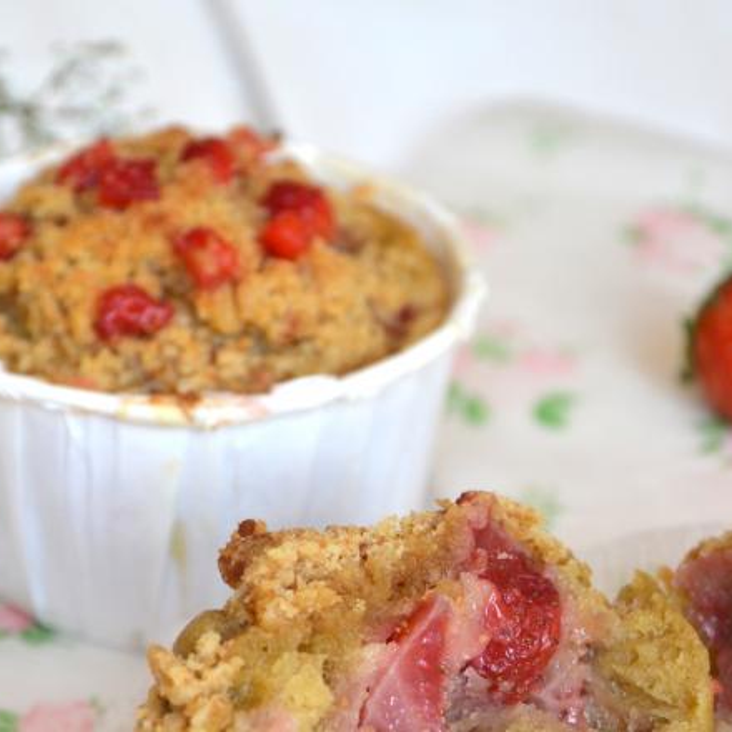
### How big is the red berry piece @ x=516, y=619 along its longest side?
1.6 cm

